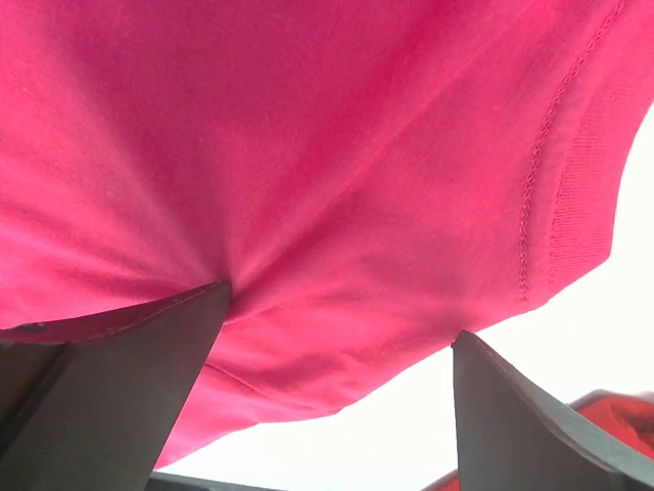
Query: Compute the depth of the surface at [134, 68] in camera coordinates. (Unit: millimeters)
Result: Around 105mm.
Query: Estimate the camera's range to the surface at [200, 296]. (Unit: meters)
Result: Maybe 0.12m.
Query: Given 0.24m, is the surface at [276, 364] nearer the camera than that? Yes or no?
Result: yes
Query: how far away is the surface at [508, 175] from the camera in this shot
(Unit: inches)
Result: Around 5in.
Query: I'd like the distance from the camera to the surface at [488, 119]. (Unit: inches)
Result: It's roughly 5in from the lens.
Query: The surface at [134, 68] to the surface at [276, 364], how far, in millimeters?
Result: About 121mm apart.
